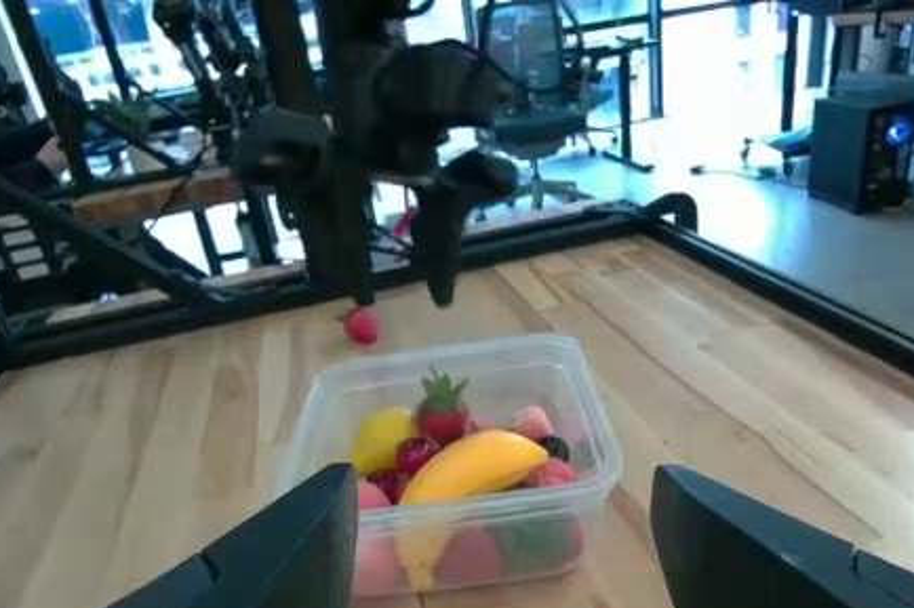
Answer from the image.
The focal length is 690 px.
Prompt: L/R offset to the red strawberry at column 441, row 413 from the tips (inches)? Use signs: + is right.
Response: -0.9

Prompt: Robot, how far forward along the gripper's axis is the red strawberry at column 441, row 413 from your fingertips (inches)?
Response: 11.2

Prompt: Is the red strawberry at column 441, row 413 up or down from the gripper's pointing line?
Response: down

